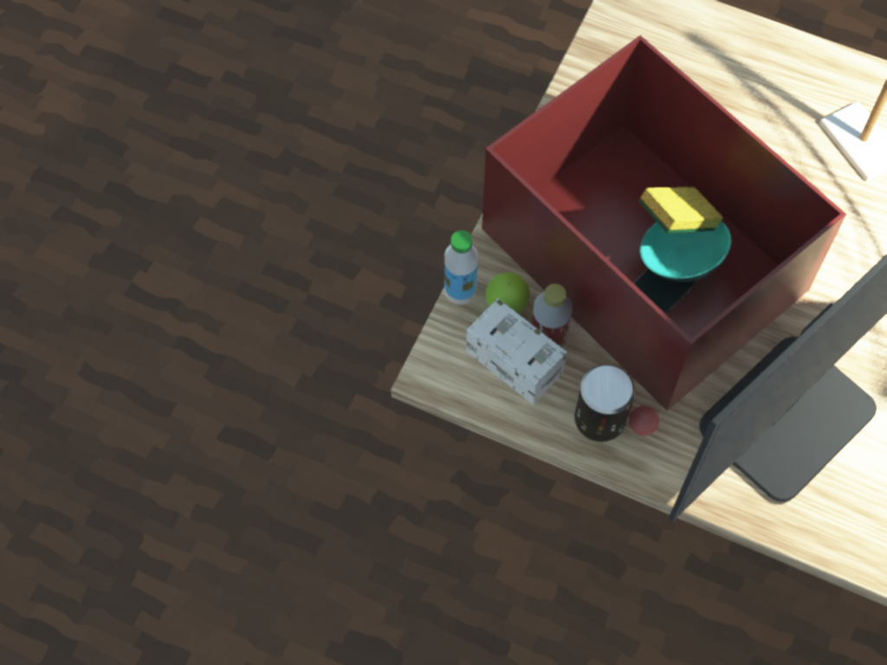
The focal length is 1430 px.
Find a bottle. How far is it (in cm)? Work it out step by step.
Location: (553, 313)
Opposite edges: (532, 311), (570, 317)
Span in the image = √((570 − 532)² + (317 − 311)²) = 38 px
True span ≈ 5.3 cm
Depth = focal length × true span / span in the image = 1430 × 5.3 / 38 = 199.4 cm
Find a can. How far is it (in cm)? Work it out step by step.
Location: (604, 403)
Opposite edges: (577, 396), (629, 409)
Span in the image = √((629 − 577)² + (409 − 396)²) = 54 px
True span ≈ 7.1 cm
Depth = focal length × true span / span in the image = 1430 × 7.1 / 54 = 188.0 cm
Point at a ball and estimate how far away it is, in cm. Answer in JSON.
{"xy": [644, 420], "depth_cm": 199.2}
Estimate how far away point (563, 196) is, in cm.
219.8
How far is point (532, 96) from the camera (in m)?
3.351
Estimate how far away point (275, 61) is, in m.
3.394
